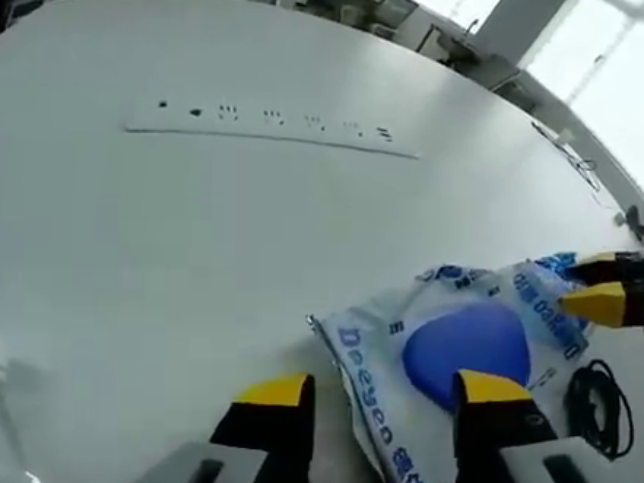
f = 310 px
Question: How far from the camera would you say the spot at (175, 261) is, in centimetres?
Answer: 15.2 centimetres

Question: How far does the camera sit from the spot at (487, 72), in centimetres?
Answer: 115.4 centimetres

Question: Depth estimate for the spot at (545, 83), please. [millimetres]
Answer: 1758 millimetres

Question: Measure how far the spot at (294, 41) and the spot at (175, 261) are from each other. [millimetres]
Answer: 446 millimetres

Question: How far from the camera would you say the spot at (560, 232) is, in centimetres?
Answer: 36.7 centimetres

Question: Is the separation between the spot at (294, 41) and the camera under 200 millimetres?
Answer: no

